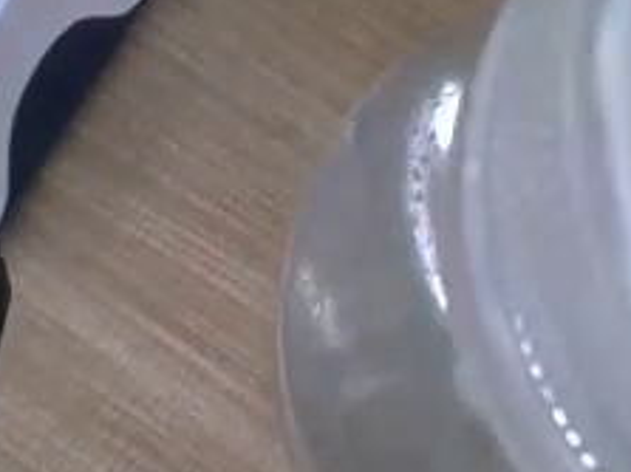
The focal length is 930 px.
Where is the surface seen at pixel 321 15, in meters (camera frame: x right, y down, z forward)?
(0.001, -0.057, 0.247)

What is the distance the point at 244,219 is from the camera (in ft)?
0.757

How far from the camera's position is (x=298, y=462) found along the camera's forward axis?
21.2 centimetres

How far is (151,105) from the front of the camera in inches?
9.35

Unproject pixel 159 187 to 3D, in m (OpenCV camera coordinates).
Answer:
(-0.039, -0.012, 0.232)

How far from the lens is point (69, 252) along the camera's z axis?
8.89 inches

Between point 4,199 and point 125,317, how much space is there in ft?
0.130

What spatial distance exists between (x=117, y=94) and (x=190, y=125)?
0.068ft

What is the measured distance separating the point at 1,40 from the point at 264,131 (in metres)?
0.075

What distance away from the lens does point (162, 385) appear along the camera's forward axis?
0.717 feet

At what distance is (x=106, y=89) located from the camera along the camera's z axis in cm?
23.8

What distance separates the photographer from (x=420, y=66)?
0.234 meters

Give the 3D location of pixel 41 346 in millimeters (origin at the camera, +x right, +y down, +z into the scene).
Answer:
(-66, 27, 220)

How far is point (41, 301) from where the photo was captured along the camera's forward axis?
0.222 metres

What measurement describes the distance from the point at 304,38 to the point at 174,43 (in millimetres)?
34

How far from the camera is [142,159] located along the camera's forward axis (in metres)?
0.234

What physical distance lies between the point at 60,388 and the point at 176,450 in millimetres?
32
